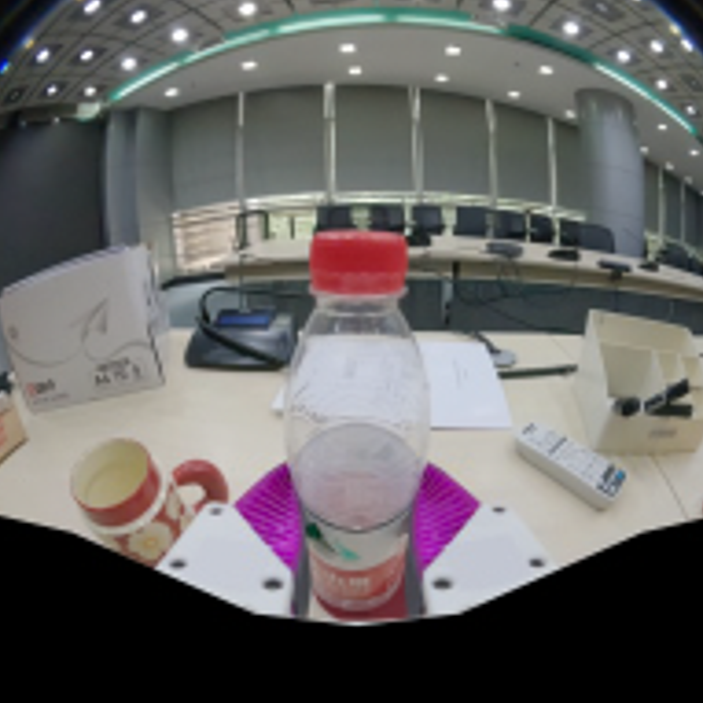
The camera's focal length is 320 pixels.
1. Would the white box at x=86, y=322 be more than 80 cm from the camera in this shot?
No.
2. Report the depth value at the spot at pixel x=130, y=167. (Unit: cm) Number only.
300.8
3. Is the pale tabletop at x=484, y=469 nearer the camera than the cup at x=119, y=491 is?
No.
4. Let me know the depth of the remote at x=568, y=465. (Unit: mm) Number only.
243
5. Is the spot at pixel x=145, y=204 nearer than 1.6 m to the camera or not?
No.
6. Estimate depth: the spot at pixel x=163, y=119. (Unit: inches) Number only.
128.0
